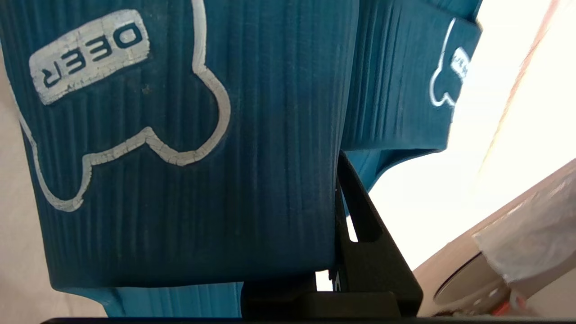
Quick sanity check: the spot at x=61, y=303 more than 20 in out from the camera? Answer yes or no.
Answer: no
How much distance lies between the spot at x=495, y=89 and the spot at x=491, y=19, point to point? A rough figure will do. Tell me briefly.
Answer: ~3 in
Is the spot at x=535, y=214 more in the foreground than the spot at x=495, y=89? Answer yes or no.
Answer: no
The spot at x=61, y=303 from the spot at x=15, y=157, distance? A rough figure will do. Tell me briefly.
Answer: Estimated: 6 in.
Which is nearest the camera out of the spot at x=491, y=19 and the spot at x=15, y=157? Tell me briefly.
Answer: the spot at x=15, y=157
Let me know the depth of the spot at x=488, y=88. A rough figure will do. Answer in a sentence.
Answer: Its depth is about 10 in.
Camera-to-spot at x=66, y=302 range? A rough figure will do. Tell me briefly.
Answer: 9 in or so.
